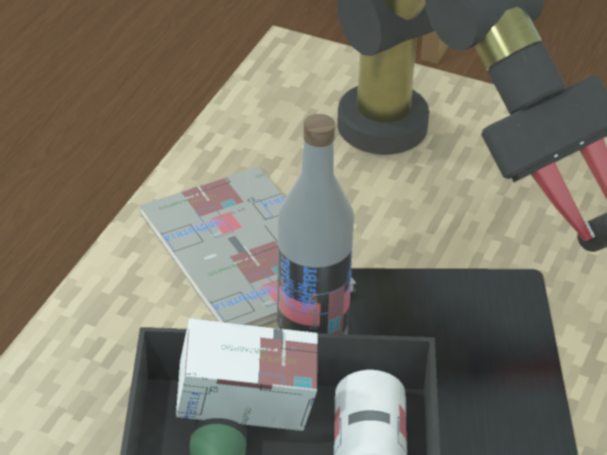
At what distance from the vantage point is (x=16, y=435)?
1.532 meters

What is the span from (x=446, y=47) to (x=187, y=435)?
7.233 ft

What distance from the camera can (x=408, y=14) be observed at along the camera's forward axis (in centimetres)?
175.8

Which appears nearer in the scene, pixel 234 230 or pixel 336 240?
pixel 336 240

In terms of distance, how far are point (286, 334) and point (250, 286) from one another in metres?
0.218

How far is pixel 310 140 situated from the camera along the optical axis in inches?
56.42

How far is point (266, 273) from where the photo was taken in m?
1.698

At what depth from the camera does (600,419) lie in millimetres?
1564

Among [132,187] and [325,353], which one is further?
[132,187]

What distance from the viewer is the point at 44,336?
163.7 cm

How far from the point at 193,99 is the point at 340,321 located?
6.313 ft

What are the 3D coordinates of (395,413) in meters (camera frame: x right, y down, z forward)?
(0.090, 0.182, 1.478)

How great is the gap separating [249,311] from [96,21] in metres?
2.143

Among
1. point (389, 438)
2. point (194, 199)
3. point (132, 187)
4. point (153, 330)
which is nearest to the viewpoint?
point (389, 438)

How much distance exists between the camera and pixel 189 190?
180.4 cm

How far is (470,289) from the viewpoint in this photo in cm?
170.4

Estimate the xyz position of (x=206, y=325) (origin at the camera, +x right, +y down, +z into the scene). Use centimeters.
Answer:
(-9.4, 9.5, 146.1)
